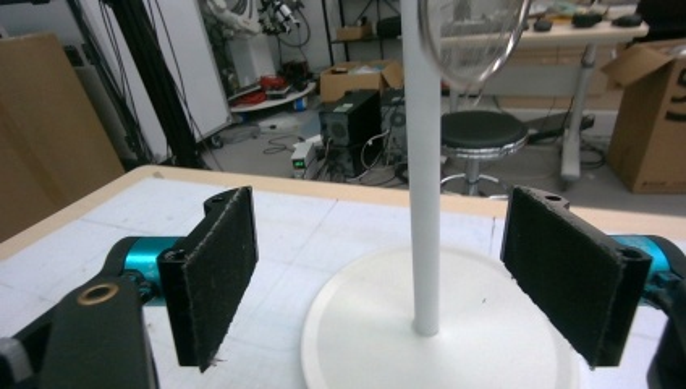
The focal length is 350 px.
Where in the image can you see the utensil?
(473,39)

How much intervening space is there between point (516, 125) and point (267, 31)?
2.21m

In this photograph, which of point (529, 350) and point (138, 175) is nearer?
point (529, 350)

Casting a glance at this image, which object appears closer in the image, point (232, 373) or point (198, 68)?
point (232, 373)

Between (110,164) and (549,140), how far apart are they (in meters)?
2.38

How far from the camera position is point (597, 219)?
39.0 cm

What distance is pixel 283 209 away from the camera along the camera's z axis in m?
0.48

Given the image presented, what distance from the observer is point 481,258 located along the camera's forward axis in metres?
0.34

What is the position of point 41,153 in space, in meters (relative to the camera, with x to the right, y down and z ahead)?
(-1.344, -0.181, 1.555)

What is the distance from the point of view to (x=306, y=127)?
247.9cm

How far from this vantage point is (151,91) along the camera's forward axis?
51.16 inches

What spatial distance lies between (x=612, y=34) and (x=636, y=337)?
1274mm

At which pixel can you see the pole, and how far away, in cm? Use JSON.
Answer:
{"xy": [421, 170], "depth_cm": 20.5}

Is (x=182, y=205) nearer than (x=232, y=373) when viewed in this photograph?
No

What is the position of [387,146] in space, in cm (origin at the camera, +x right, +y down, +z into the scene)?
(22.9, -24.1, 181.0)

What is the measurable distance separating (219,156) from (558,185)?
1.90m

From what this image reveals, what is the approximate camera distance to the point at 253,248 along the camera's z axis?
0.10 meters

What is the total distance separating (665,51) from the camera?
126.9 centimetres

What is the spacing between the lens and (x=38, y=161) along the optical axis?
1545mm
